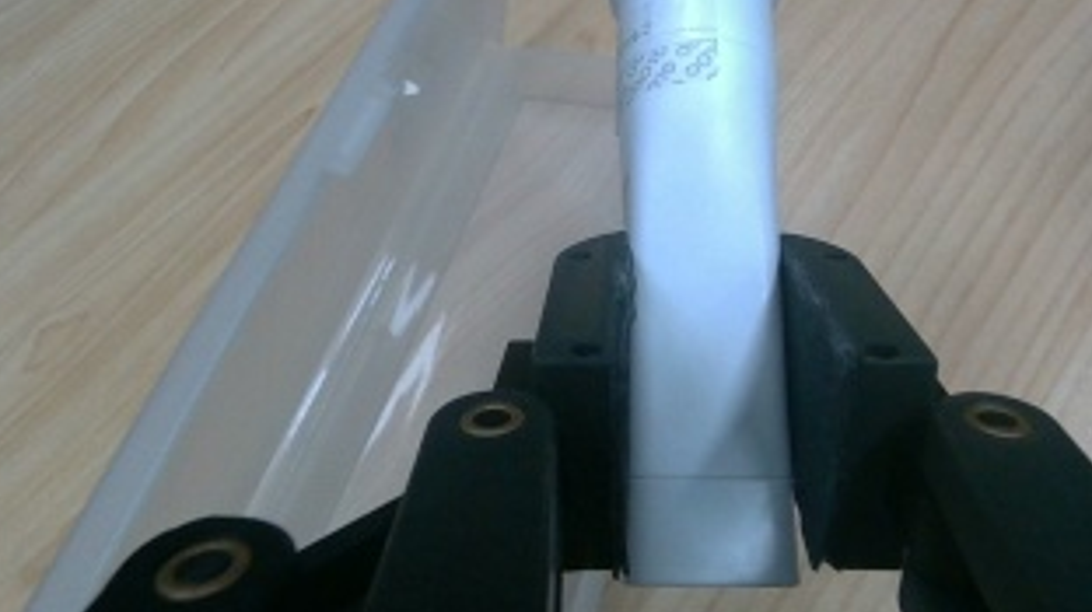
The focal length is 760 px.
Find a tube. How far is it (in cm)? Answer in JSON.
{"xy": [701, 225], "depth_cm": 9.6}
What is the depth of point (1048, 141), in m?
0.205
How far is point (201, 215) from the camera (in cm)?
23.5
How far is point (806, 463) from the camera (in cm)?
8.6
